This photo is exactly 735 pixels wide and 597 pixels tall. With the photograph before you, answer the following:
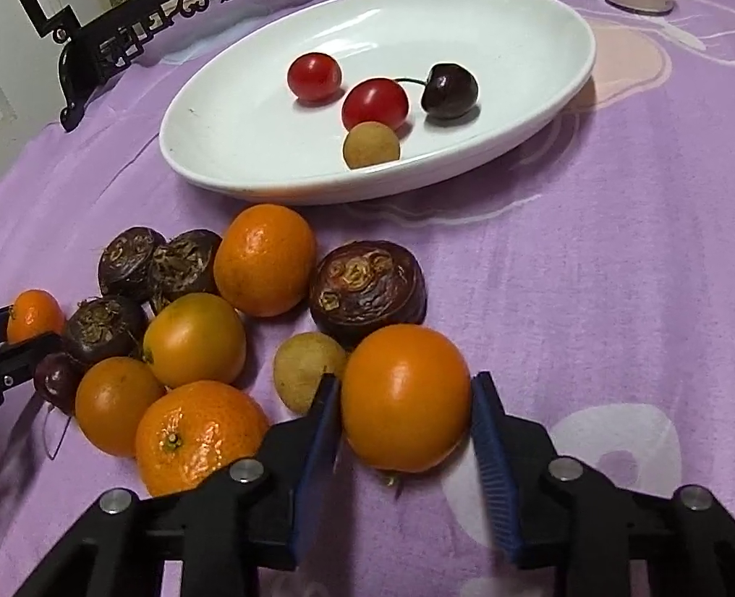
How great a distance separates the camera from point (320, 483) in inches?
3.57

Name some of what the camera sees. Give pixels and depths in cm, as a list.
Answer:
- dark cherry [449, 90]: 19.0 cm
- white oval plate [506, 17]: 24.8 cm
- smooth orange [404, 395]: 10.6 cm
- pale longan [308, 364]: 13.0 cm

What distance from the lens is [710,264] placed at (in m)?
0.125

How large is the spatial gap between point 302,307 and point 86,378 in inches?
3.39

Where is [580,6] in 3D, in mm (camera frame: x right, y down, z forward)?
(175, -245, 284)

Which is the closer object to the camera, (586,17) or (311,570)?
(311,570)

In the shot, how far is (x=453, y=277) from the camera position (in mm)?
159

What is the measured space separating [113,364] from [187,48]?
48.2 centimetres

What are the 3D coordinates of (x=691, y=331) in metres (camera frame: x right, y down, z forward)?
(0.104, 0.012, 0.115)

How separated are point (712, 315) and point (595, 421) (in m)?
0.057

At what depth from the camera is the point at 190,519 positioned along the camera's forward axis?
0.067 m

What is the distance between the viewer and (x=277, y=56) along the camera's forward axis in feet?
0.981

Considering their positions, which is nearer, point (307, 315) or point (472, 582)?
point (472, 582)

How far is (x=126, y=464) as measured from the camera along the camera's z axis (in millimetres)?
147

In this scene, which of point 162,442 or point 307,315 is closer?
point 162,442

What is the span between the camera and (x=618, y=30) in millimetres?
243

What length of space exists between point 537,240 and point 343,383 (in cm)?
9.1

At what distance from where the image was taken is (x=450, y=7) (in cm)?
27.6
